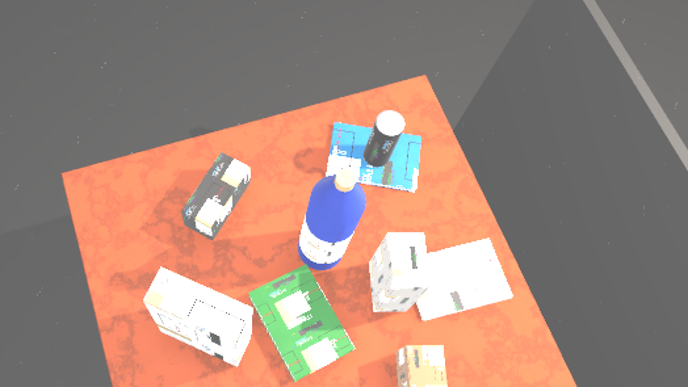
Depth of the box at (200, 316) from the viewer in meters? 0.891 m
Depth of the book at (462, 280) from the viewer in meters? 1.212 m
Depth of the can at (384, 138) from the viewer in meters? 1.177 m
